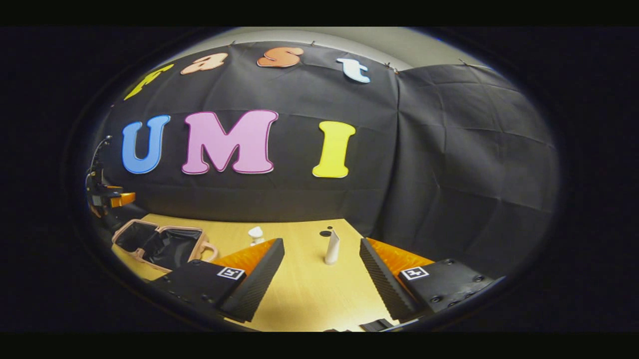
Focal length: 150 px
depth reading for the tube near (332,247):
15.3 inches
range the tube near (332,247) to the table near (299,294):
7.0 inches
the table near (299,294) depth estimate:
11.0 inches
the spot at (209,123) or the spot at (416,272) farther away:
the spot at (209,123)
Euclidean the spot at (416,272)–the spot at (271,168):
20.9 inches
camera range to the spot at (308,232):
23.5 inches
the spot at (366,194) z distance from camera:
28.1 inches
